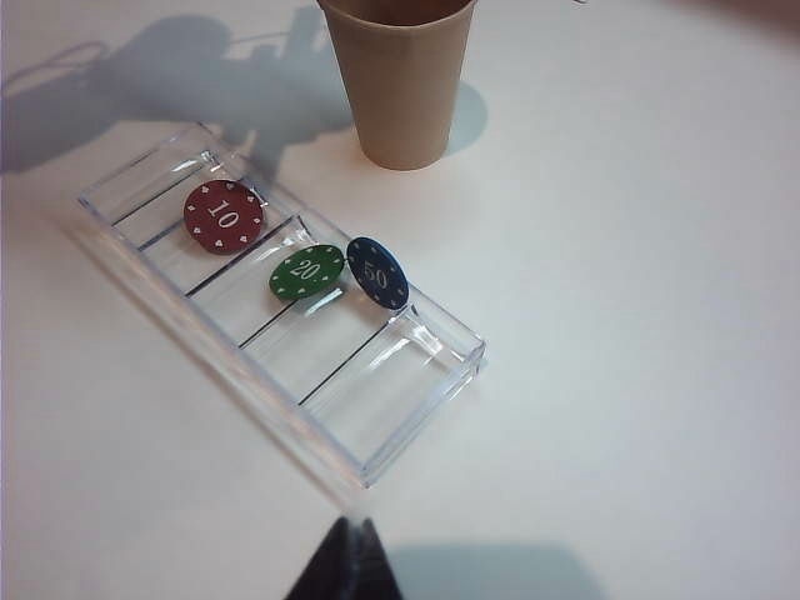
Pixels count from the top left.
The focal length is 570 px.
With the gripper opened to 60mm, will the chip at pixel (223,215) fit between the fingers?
Yep
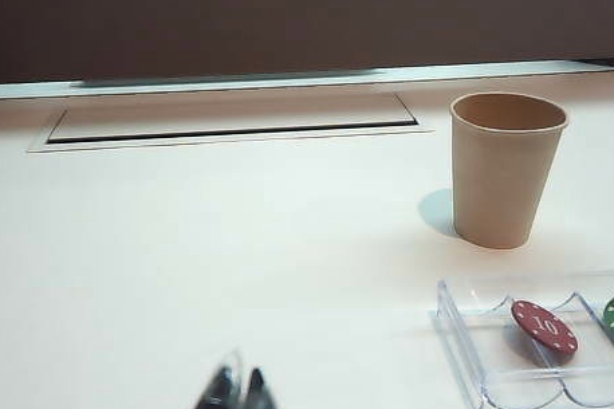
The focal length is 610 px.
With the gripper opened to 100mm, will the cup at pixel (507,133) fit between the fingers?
Yep
